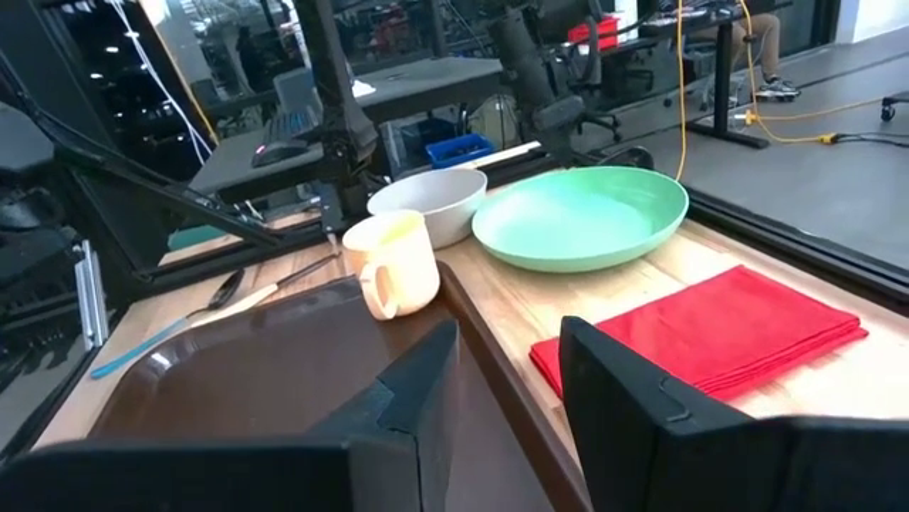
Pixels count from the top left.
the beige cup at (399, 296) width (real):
8 cm
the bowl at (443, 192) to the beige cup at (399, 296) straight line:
27 cm
